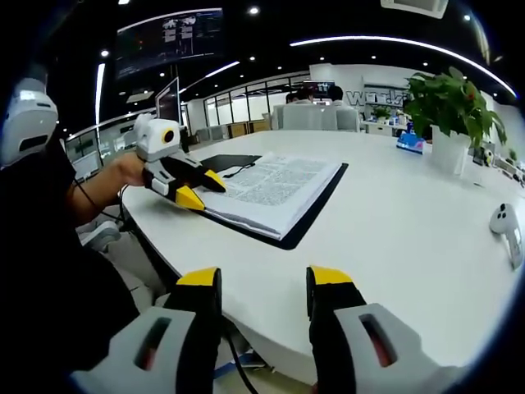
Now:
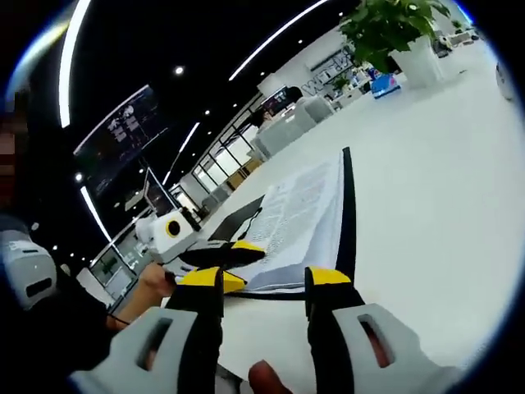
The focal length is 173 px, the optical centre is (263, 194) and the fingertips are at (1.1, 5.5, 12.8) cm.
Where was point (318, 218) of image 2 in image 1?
[296, 195]
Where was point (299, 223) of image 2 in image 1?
[279, 190]
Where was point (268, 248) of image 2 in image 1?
[246, 193]
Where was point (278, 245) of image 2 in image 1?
[256, 195]
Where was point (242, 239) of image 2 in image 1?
[227, 177]
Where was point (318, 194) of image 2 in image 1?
[305, 180]
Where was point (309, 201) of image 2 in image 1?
[296, 180]
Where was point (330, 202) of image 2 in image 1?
[310, 190]
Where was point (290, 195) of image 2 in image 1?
[284, 168]
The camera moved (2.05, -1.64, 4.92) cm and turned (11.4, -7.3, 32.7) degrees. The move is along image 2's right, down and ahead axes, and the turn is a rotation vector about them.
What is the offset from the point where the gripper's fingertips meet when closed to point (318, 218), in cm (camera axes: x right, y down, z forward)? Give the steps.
In image 1: (296, 195)
Lens distortion: too large to triangulate
Depth by eye ≈ 19.8 cm
Right of the camera ≈ 6.6 cm
Down from the camera ≈ 2.9 cm
Offset = (right, down, depth) − fingertips = (6.6, 2.9, 19.8) − (1.1, 5.5, 12.8) = (5.5, -2.6, 7.0) cm
Is that point where the fingertips would close? no
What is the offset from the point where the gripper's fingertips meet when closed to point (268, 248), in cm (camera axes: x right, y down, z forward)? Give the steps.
In image 1: (246, 193)
Lens distortion: too large to triangulate
Depth by eye ≈ 22.2 cm
Right of the camera ≈ 0.7 cm
Down from the camera ≈ 7.2 cm
Offset = (right, down, depth) − fingertips = (0.7, 7.2, 22.2) − (1.1, 5.5, 12.8) = (-0.4, 1.7, 9.4) cm
Is that point where the fingertips would close? no
